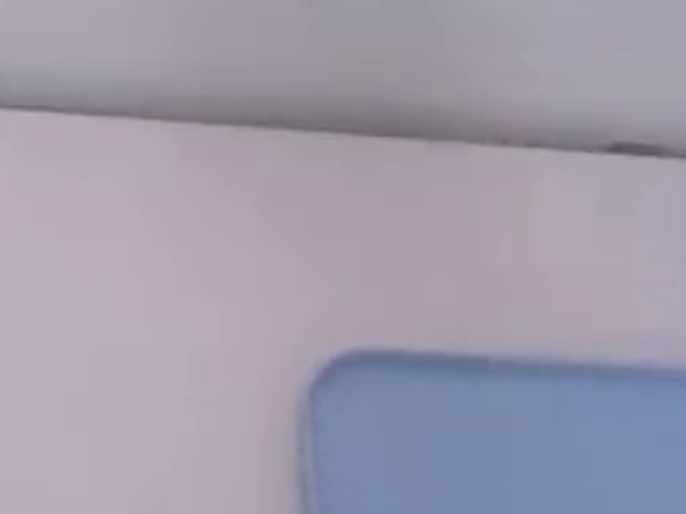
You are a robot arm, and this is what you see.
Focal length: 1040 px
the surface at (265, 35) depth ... 53.3 centimeters
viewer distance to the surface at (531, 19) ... 54.3 centimeters
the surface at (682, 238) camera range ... 58.6 centimeters
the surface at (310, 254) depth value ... 51.9 centimeters
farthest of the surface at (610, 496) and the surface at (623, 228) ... The surface at (623, 228)
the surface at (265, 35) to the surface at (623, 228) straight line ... 21.7 centimeters
